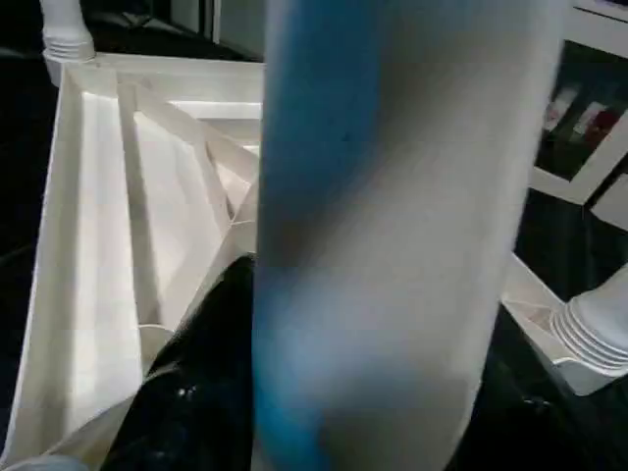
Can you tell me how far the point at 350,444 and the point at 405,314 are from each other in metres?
0.026

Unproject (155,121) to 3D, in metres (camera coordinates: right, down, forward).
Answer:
(-0.160, -0.120, 0.398)

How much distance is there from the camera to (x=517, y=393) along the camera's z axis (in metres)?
0.062

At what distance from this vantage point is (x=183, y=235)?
29.6cm

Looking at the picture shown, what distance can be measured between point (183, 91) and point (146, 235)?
0.223 m

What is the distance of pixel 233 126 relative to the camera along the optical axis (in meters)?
0.411

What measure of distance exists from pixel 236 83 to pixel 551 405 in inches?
18.04

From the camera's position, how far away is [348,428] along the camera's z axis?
65mm

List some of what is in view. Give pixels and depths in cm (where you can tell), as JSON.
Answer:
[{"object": "ribbed tabletop", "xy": [107, 226]}, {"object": "white leg", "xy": [392, 226], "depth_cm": 5.4}]

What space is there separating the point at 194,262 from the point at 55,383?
115mm

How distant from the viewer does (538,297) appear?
0.303m

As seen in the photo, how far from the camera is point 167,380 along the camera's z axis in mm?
60

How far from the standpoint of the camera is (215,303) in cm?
7.5

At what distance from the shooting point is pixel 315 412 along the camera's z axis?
6.5cm

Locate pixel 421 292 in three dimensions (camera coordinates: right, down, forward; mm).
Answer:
(16, 8, 58)
